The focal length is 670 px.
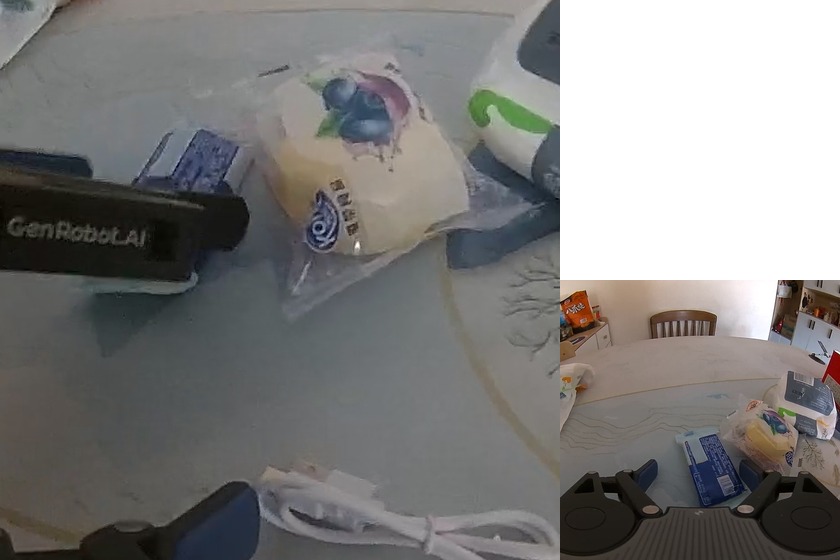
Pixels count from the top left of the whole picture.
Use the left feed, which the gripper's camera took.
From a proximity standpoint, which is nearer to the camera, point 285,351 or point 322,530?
point 322,530

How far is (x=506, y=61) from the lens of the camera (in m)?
0.22

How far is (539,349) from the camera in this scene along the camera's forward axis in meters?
0.19

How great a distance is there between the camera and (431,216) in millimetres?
200

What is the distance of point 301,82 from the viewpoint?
0.723 feet

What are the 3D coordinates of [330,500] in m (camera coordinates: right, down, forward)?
(0.011, 0.054, 0.158)

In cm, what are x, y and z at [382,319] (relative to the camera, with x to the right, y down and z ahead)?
(3.2, 1.2, 20.7)

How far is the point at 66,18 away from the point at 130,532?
42.5 cm

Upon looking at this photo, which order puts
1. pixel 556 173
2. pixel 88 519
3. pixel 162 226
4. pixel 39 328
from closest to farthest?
pixel 162 226 → pixel 88 519 → pixel 556 173 → pixel 39 328

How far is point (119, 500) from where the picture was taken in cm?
18.7

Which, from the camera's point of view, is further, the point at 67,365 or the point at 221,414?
the point at 67,365

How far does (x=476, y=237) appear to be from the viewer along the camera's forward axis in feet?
0.72

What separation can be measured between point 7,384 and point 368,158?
0.15 m

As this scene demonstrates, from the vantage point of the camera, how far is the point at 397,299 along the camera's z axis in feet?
0.69

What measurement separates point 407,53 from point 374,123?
118 mm

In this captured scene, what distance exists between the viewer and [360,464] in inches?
6.96

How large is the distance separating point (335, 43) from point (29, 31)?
228 mm

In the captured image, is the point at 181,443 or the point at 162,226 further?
the point at 181,443

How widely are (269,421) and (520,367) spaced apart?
7.5 cm

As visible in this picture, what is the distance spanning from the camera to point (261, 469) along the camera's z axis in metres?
0.18

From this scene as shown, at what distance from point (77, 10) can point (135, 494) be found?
0.37 m

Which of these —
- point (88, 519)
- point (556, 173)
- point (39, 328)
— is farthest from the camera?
point (39, 328)

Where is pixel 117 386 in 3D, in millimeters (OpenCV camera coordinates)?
(-55, 33, 215)
